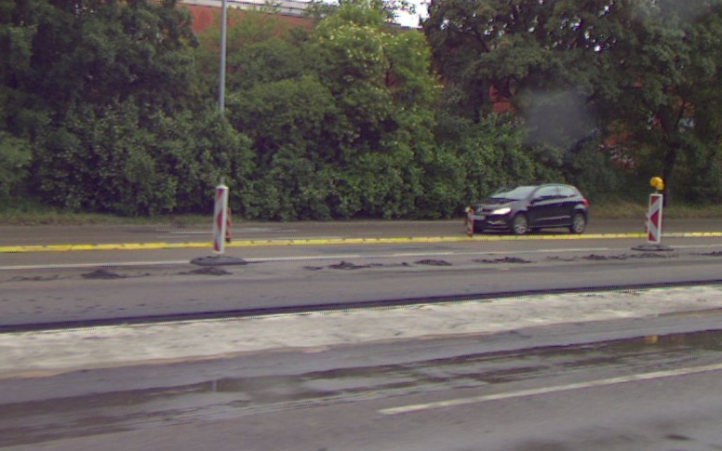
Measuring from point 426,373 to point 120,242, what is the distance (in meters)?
10.8

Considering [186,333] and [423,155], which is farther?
[423,155]

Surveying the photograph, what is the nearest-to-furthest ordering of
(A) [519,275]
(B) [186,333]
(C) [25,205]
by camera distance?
(B) [186,333] < (A) [519,275] < (C) [25,205]

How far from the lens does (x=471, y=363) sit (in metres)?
8.23

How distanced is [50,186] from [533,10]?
70.3 ft

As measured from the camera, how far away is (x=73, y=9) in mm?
26129

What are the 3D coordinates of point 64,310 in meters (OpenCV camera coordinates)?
(-3.05, 0.85, 9.12)

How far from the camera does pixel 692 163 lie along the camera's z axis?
43.7 meters

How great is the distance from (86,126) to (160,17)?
14.8ft

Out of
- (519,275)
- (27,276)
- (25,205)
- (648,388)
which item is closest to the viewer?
(648,388)

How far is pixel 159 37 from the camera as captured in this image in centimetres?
2707

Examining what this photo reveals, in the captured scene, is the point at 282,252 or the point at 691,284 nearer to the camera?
the point at 691,284

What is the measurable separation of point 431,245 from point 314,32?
13724 mm

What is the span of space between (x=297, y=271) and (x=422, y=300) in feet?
7.23

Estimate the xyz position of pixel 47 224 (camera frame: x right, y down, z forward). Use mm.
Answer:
(-7460, -13, 21036)

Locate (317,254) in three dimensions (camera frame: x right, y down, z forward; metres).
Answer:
(-0.79, 0.48, 16.02)

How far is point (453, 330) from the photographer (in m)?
9.72

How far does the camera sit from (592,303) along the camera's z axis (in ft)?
40.4

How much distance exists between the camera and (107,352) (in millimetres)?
7773

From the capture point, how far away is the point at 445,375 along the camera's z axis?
7.65m

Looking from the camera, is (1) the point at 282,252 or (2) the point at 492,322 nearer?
(2) the point at 492,322

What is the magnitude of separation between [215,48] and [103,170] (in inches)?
194

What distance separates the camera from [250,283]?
11.8 metres
